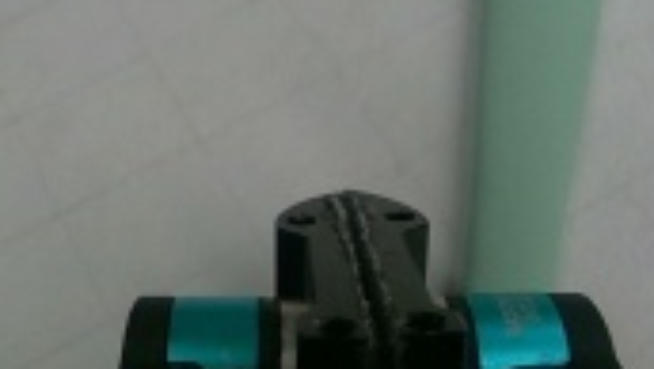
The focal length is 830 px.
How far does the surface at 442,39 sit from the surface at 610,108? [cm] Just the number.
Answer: 2.7
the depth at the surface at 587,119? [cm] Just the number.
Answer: 12.5
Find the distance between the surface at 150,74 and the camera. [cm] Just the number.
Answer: 13.3
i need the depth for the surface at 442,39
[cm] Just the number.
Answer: 13.4
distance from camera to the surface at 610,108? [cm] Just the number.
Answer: 12.6
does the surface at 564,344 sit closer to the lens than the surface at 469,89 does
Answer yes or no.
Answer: Yes.
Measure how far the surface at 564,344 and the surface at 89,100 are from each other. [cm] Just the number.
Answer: 8.5
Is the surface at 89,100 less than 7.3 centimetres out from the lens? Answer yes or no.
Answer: No.
